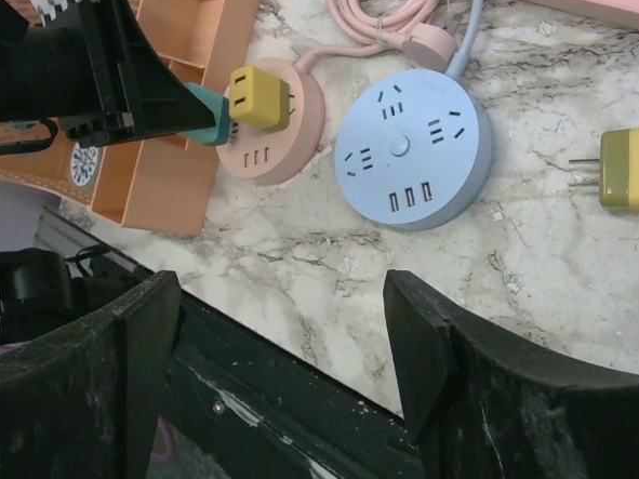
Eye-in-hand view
Q1. Which way, right or left, should a helper shove the round blue power strip, as seen by the camera, so the gap between it and the gripper grows?
A1. right

Q2. In the camera image, the round blue power strip is absent from which side of the teal plug at (213, 135): left or right?
A2. left

